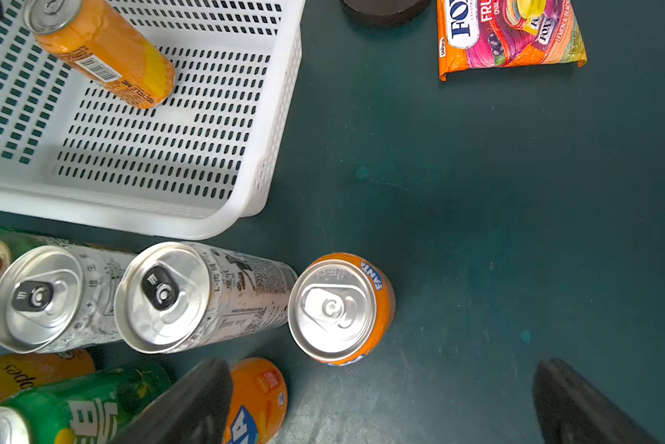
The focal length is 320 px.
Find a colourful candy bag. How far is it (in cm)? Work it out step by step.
Location: (506, 13)
Edge pixels: (438, 27), (571, 4)
Span in the image = √((571 − 438)² + (27 − 4)²) = 135 px
True span ≈ 14.1 cm
Depth = focal length × true span ÷ span in the image = 320 × 14.1 ÷ 135 = 33.4 cm
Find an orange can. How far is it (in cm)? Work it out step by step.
Location: (78, 28)
Edge pixels: (81, 72), (119, 14)
Span in the image = √((119 − 81)² + (72 − 14)²) = 69 px
True span ≈ 6.3 cm
Depth = focal length × true span ÷ span in the image = 320 × 6.3 ÷ 69 = 29.2 cm
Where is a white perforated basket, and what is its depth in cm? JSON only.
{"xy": [27, 142], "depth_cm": 35.3}
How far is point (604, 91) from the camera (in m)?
0.347
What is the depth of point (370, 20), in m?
0.382
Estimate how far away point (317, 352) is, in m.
0.198
